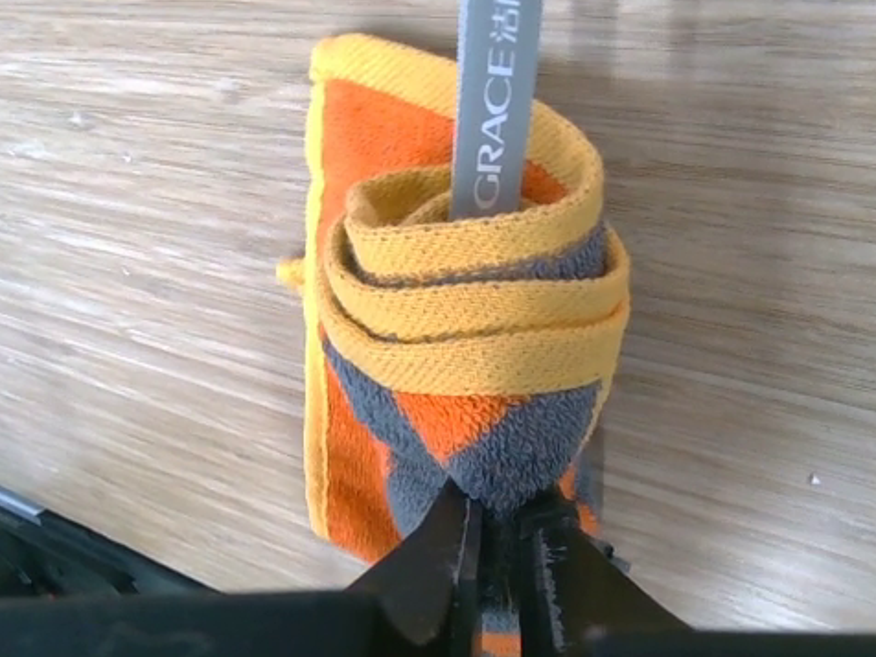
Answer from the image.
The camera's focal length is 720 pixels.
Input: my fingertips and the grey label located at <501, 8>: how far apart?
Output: 8.8 cm from the fingertips.
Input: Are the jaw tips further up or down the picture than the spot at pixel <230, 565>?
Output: In the picture, the jaw tips appear further up.
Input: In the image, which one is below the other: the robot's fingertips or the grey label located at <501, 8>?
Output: In the image, the robot's fingertips are below the grey label located at <501, 8>.
